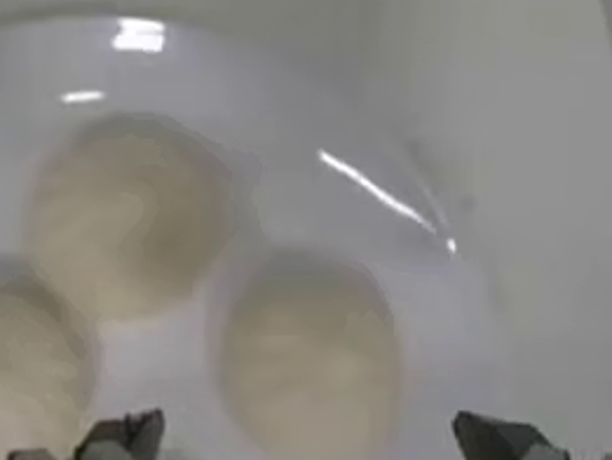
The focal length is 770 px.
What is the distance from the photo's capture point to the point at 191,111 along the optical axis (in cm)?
33.5

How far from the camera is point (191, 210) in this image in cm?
32.9

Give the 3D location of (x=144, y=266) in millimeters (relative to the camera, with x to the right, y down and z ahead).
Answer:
(-68, 15, 318)

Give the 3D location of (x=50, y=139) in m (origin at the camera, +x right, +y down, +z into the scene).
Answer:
(-0.106, -0.037, 0.315)

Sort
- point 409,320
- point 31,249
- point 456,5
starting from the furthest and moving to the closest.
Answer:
point 456,5 > point 409,320 > point 31,249

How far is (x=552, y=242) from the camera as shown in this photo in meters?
0.388

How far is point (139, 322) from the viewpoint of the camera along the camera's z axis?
312 millimetres

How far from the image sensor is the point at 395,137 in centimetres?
36.5

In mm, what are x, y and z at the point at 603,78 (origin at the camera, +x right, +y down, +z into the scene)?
(161, -82, 423)

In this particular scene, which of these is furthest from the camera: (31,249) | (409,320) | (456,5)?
(456,5)

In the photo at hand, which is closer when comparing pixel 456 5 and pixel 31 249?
pixel 31 249

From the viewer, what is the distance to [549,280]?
382 millimetres

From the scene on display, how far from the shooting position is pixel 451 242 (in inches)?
14.27

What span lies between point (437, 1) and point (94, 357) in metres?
0.247

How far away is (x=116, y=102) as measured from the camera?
12.81 inches

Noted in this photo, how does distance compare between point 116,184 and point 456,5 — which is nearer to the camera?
point 116,184

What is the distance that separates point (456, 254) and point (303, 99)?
10.1 cm

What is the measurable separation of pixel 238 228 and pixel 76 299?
74 mm

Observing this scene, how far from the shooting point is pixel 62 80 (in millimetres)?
317

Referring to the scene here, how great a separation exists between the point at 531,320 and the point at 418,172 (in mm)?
90

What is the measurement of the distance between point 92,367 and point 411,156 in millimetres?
173

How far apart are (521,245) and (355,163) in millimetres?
96

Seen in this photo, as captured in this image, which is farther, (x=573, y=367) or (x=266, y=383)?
(x=573, y=367)
